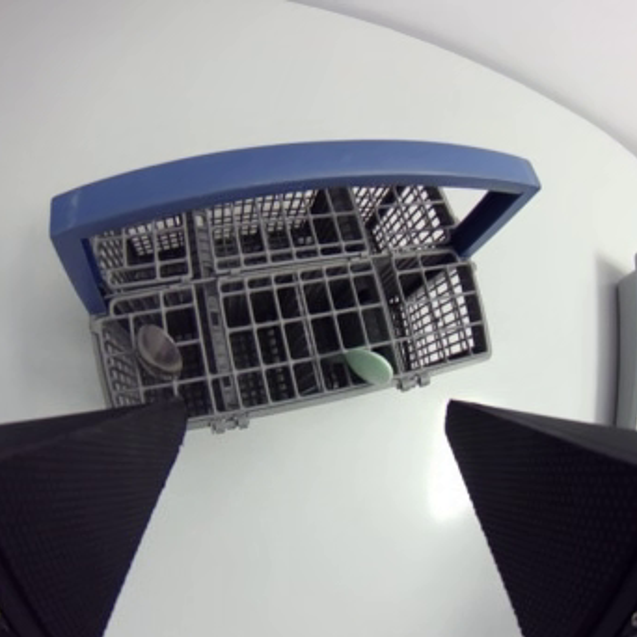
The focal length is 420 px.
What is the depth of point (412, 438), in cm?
33.6
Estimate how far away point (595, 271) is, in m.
0.45
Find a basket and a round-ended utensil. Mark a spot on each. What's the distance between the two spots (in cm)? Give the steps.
Basket: at (295, 280), depth ≈ 22.8 cm
Round-ended utensil: at (161, 345), depth ≈ 18.5 cm
Difference in the image plane ≈ 6.8 cm
Depth difference = 22.8 - 18.5 = 4.3 cm
Straight-line distance = sqrt(difference in the image plane^2 + depth difference^2) = sqrt(6.8^2 + 4.3^2) = 8.0 cm
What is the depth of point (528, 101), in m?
0.52
